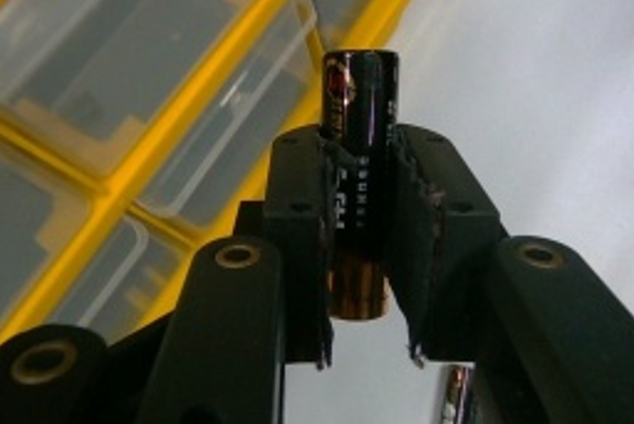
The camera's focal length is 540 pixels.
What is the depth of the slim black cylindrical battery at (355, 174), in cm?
8.9
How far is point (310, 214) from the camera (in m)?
0.072
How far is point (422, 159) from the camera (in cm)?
8.5
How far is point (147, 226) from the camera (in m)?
0.236
